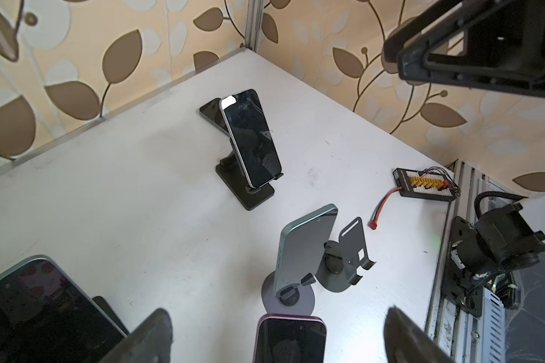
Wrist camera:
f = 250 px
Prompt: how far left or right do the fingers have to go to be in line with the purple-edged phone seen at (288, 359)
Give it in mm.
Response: Right 8 millimeters

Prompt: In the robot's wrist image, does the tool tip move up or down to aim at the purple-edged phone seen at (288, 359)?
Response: Down

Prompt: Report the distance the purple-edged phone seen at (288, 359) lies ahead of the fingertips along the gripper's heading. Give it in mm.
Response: Roughly 78 millimeters

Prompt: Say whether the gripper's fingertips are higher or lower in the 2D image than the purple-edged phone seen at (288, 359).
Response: Higher

